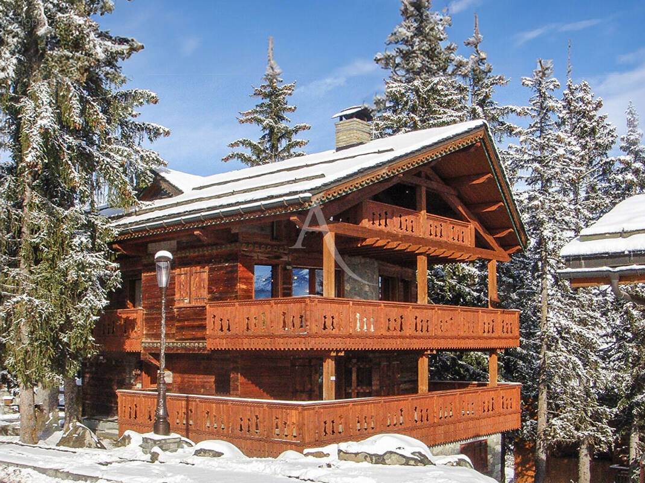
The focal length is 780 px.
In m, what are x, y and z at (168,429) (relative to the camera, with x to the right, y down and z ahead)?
(-3.54, 4.34, 17.97)

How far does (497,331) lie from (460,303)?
1012 centimetres

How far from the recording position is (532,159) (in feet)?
106

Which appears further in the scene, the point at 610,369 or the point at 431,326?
the point at 610,369

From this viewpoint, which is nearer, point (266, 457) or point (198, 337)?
point (266, 457)

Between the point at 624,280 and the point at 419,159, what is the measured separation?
11.6m

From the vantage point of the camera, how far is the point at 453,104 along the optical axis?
1471 inches

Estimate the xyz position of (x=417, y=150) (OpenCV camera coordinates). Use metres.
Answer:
(2.63, -2.54, 21.51)

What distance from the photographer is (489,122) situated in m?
40.3

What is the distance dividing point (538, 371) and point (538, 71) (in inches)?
519

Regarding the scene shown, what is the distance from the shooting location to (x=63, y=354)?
2213 cm

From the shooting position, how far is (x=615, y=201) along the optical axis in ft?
131

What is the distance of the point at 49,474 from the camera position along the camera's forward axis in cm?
1486

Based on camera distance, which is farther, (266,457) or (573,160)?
(573,160)

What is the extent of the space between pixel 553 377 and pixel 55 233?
65.4 feet

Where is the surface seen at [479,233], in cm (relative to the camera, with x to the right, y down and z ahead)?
(540, -26, 2674)

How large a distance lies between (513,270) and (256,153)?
19.0m

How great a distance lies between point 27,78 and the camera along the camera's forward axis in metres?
22.2

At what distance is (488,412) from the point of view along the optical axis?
78.3 feet

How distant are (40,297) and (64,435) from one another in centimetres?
376

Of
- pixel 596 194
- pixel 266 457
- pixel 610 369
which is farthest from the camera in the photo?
pixel 596 194

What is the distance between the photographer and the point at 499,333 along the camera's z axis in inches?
986

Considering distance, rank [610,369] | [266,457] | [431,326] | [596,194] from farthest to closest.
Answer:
[596,194] > [610,369] > [431,326] > [266,457]
